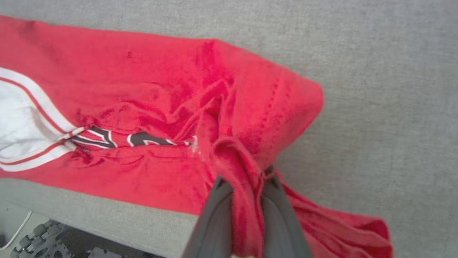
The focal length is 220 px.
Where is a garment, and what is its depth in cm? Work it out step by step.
Location: (121, 115)
Opposite edges: (98, 195), (149, 34)
Size in pixels = sqrt((149 - 98)^2 + (195 - 34)^2) = 169 px
True size: about 16.0 cm
Depth = focal length * true size / size in pixels = 220 * 16.0 / 169 = 20.8 cm
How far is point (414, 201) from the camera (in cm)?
15.9
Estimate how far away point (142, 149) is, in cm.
20.2
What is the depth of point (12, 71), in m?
0.227
